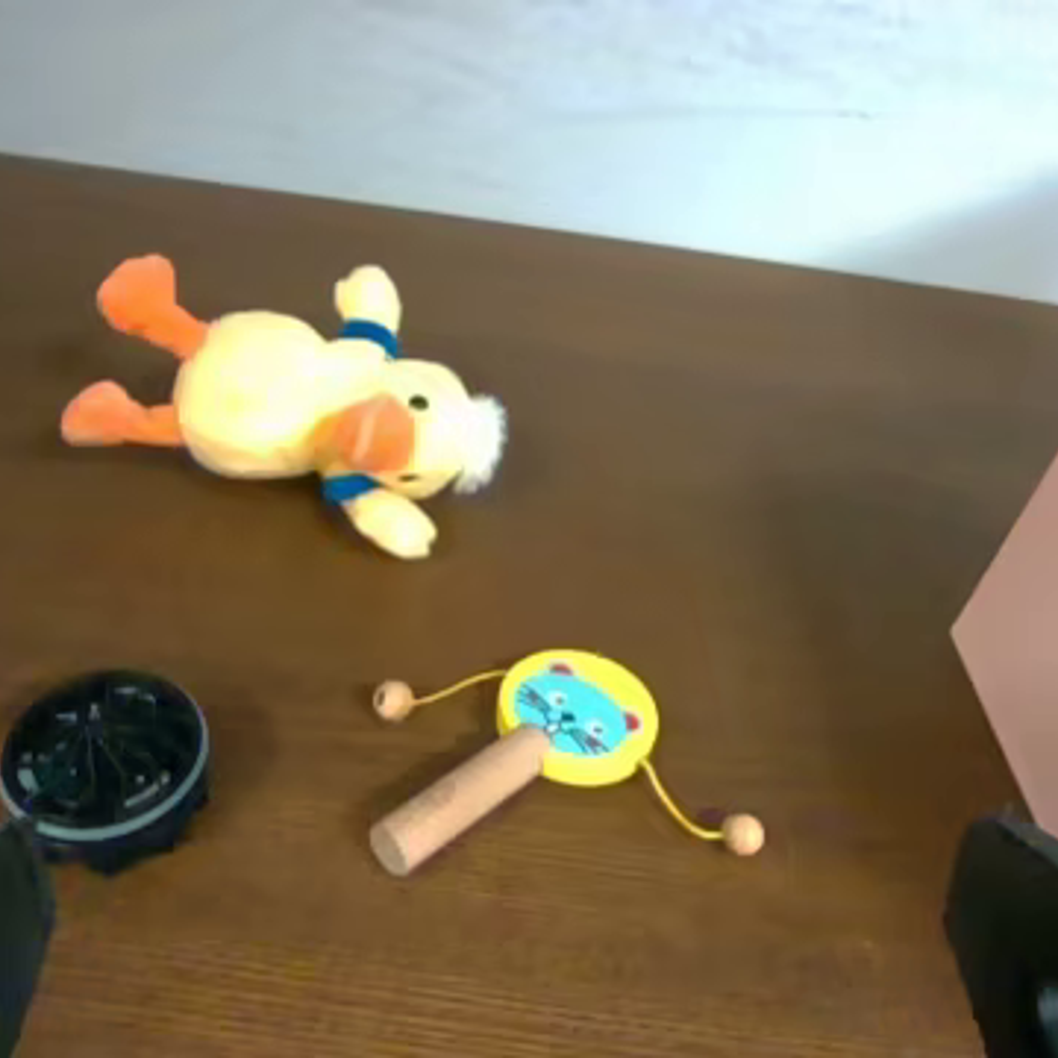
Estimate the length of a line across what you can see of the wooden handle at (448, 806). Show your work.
Actual span ≈ 5.9 cm
Endpoints: (380, 857), (545, 734)
Apparent span = √((545 - 380)² + (857 - 734)²) = 206 px
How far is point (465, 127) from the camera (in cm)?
56.5
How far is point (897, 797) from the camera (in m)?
0.292
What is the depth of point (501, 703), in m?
0.290
